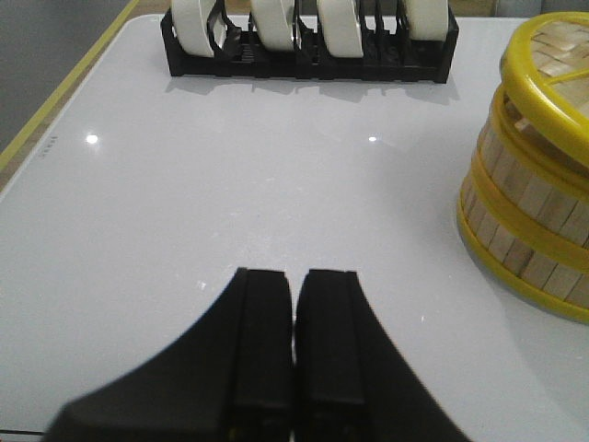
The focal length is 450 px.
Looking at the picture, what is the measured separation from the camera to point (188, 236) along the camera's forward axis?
44.5 centimetres

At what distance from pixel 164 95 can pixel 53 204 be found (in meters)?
0.228

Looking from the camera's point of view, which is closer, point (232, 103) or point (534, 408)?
point (534, 408)

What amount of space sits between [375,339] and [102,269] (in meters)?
0.384

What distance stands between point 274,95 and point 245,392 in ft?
1.922

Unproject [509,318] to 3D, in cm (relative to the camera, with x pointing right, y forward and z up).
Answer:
(17.8, 37.9, -9.8)

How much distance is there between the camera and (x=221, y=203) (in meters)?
0.478

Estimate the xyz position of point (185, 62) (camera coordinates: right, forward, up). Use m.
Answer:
(-0.160, 0.660, 0.201)

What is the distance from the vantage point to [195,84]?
2.139 ft

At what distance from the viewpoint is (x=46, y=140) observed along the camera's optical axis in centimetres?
56.0

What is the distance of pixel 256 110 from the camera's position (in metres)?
0.603

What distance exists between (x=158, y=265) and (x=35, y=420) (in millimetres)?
148

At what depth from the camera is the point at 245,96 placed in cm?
62.9

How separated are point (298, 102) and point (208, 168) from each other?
0.174m

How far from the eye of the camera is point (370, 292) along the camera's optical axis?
0.400 meters

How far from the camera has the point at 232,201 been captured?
48.0 centimetres

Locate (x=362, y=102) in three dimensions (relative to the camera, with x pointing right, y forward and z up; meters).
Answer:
(0.091, 0.616, 0.133)

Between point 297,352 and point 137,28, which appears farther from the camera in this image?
point 137,28

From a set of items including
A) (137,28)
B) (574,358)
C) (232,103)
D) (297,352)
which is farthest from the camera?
(137,28)

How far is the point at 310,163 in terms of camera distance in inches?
20.66

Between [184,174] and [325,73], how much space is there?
0.882ft

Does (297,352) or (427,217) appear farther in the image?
(427,217)

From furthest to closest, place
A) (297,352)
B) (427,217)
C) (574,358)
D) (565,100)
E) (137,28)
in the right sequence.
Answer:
(137,28) > (427,217) > (574,358) > (565,100) > (297,352)
